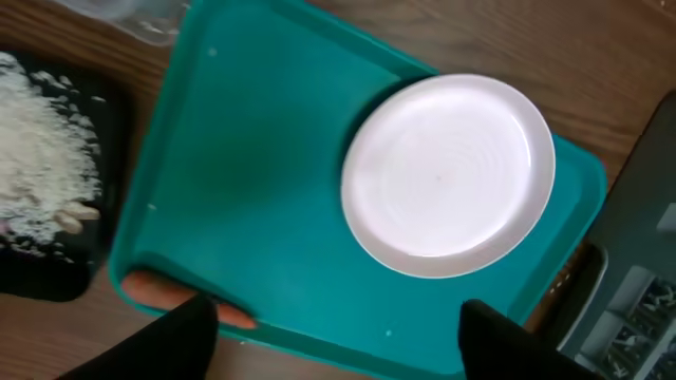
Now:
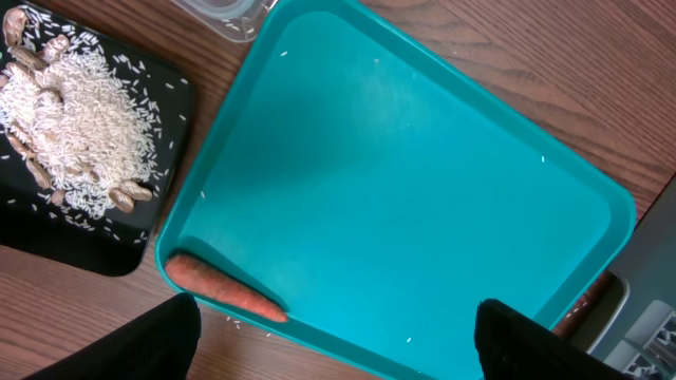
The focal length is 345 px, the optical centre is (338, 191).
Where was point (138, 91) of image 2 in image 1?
[67, 107]
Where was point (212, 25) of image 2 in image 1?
[131, 30]
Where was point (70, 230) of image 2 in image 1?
[18, 259]
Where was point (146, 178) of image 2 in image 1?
[90, 197]
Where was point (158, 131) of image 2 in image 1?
[95, 146]
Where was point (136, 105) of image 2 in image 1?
[67, 122]
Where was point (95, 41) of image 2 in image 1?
[13, 60]
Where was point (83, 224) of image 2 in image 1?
[32, 250]
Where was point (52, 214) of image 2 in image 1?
[0, 245]
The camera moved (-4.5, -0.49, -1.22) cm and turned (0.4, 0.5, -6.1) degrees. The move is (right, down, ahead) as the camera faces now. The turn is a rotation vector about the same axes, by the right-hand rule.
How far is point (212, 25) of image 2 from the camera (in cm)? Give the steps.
Same point in image 1: (131, 30)
Lens distortion: small
With the camera's turn undone = (131, 30) rotated by (-0.4, -0.5, 6.1) degrees = (146, 11)
Disparity in x = 146 − 212 = -66 px
Pixels from centre = 146 − 338 = -192 px
Depth = (focal length × move right − pixels from centre × move ahead) ÷ disparity = (345 × (-4.5) − (-192) × (-1.22)) ÷ (-66) = (-1552.5 − 234.24) ÷ (-66) = -1786.74 ÷ (-66) = 27.1 cm
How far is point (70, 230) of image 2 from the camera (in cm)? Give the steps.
Same point in image 1: (18, 259)
Lens distortion: small
With the camera's turn undone = (18, 259) rotated by (-0.4, -0.5, 6.1) degrees = (6, 227)
Disparity in x = 6 − 70 = -64 px
Pixels from centre = 6 − 338 = -332 px
Depth = (focal length × move right − pixels from centre × move ahead) ÷ disparity = (345 × (-4.5) − (-332) × (-1.22)) ÷ (-64) = (-1552.5 − 405.04) ÷ (-64) = -1957.54 ÷ (-64) = 30.6 cm
